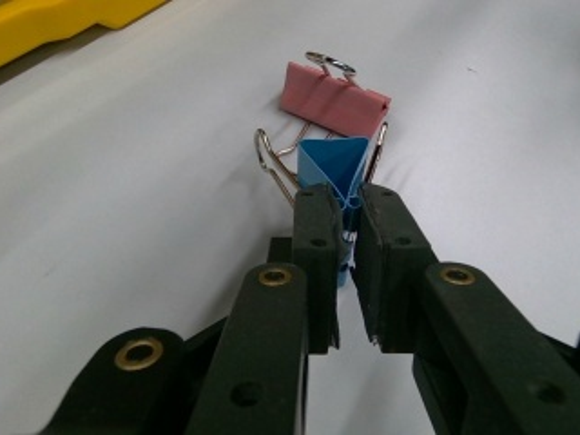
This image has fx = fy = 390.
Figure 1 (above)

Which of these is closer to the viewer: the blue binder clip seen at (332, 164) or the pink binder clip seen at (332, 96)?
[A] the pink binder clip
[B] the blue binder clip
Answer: B
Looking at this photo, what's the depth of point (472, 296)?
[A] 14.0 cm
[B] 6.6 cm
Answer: B
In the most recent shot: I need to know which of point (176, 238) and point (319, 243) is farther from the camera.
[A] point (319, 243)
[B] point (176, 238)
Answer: B
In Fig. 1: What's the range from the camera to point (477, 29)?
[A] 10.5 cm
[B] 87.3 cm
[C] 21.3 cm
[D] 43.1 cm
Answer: C
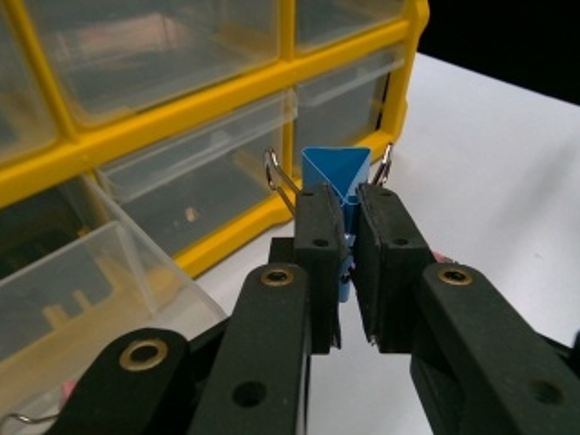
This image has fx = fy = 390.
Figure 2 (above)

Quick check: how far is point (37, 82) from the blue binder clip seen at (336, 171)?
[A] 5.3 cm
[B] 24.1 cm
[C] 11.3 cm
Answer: C
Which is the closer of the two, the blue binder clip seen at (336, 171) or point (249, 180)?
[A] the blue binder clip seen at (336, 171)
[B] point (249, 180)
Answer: A
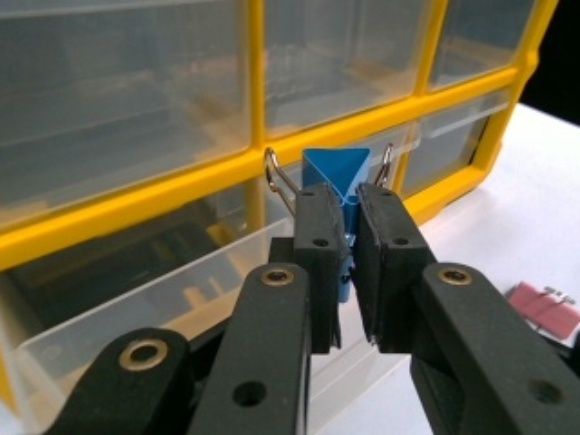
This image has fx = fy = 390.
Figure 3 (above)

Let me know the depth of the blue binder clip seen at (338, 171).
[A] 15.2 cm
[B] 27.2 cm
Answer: A
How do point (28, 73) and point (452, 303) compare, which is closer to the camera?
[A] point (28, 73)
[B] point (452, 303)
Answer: B
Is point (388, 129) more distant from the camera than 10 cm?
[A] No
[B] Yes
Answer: B
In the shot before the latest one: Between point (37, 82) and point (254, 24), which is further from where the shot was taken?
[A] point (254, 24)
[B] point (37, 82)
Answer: A
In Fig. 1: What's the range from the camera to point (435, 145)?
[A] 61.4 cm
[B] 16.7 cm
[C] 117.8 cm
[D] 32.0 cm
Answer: B
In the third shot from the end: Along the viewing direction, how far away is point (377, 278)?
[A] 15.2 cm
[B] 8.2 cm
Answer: B
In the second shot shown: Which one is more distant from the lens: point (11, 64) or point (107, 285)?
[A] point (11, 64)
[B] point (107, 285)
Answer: B
